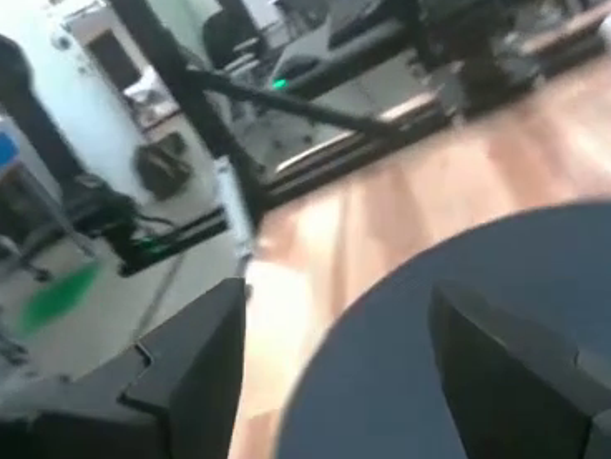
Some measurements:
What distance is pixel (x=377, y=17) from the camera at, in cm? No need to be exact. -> About 123 cm.
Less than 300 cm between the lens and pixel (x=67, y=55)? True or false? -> False.
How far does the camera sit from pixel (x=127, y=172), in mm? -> About 4693 mm.
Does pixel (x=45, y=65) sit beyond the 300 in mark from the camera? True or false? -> False.
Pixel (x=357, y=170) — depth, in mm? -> About 764 mm.
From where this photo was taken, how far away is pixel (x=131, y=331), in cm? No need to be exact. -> About 293 cm.
